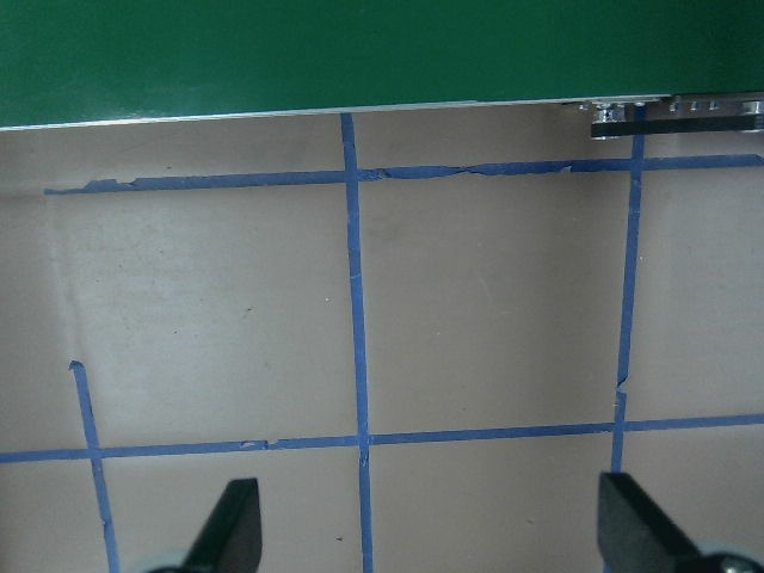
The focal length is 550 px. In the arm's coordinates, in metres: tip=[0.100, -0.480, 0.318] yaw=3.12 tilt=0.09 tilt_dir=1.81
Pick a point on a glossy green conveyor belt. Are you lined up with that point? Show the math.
Glossy green conveyor belt: at (84, 60)
Where the gripper would land: (391, 289)
Gap right in the picture ≈ -0.202 m
Gap up in the picture ≈ 0.172 m
Picture right, in the arm's axes = (cos(yaw), sin(yaw)) = (cos(3.12), sin(3.12)) = (-1.000, 0.022)
Picture up, in the arm's axes = (-sin(yaw), cos(yaw)) = (-0.022, -1.000)
Move = gap right × picture right + gap up × picture up = -0.202 × (-1.000, 0.022) + 0.172 × (-0.022, -1.000) = (0.198, -0.176) m
Goal = tip + move = (0.100, -0.480) + (0.198, -0.176) = (0.298, -0.656) m
Distance to move = √(0.198² + (-0.176)²) = 0.265 m
Lined up (within 0.02 m)? 0.265 ≥ 0.02, so no
